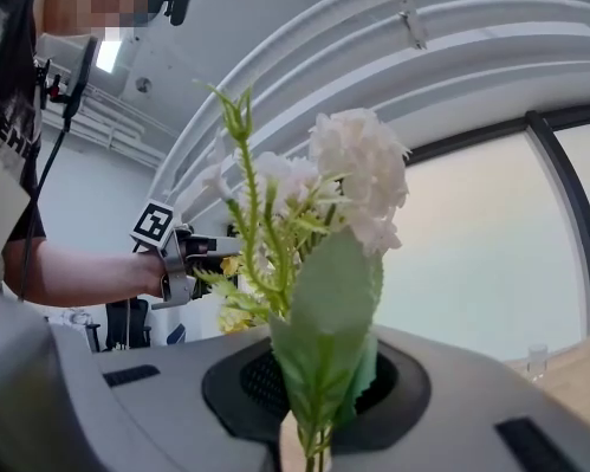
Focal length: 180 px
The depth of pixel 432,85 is 561mm.
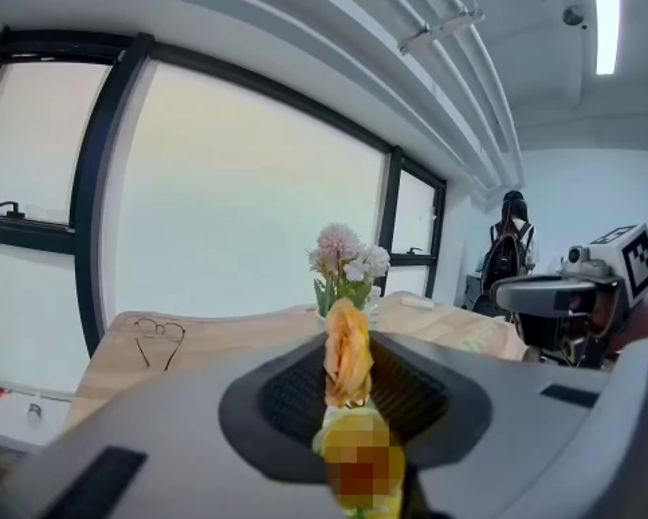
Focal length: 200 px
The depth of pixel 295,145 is 1023mm.
